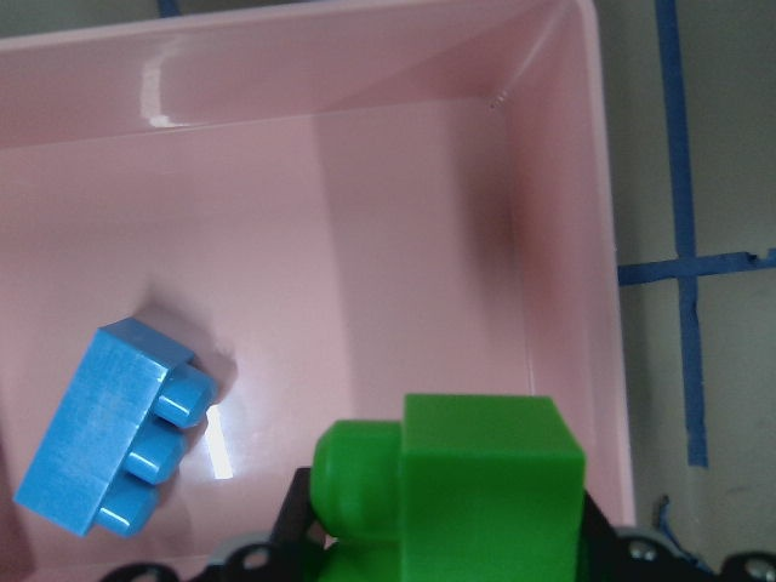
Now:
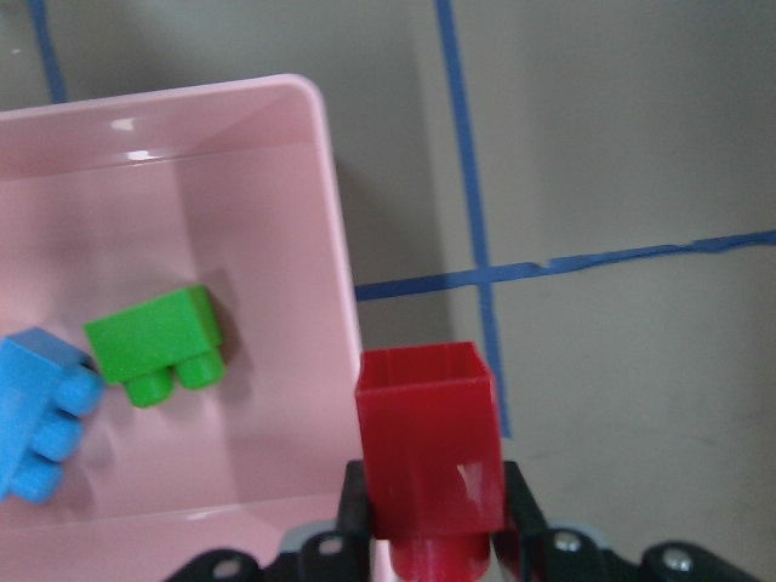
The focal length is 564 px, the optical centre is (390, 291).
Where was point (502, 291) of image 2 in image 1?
[709, 287]
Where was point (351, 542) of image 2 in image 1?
on the gripper
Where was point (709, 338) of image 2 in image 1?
out of view
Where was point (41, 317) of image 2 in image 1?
[136, 306]
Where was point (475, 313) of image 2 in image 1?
[675, 314]
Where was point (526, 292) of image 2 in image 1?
[739, 290]
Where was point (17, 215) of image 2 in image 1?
[112, 177]
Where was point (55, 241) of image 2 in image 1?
[158, 212]
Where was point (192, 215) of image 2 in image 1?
[329, 183]
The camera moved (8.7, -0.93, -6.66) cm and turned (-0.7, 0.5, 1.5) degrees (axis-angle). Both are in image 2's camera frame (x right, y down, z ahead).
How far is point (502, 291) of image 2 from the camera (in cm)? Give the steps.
In image 1: (709, 287)
Lens distortion: small
Corrected for the turn = (709, 287) rotated by (0.7, -0.5, -1.5) degrees = (702, 272)
Shift in x = 702 - 502 = 200 px
Pixels from centre = 702 - 390 = 312 px
Depth = (focal length · move right - pixels from centre · move ahead) / shift = (564 · 8.7 - 312 · (-6.66)) / 200 = (4906.8 - (-2077.92)) / 200 = 6984.72 / 200 = 34.9 cm
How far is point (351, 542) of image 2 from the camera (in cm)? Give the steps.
In image 1: it moves with the camera, so can't triangulate
Depth ≈ 11.4 cm
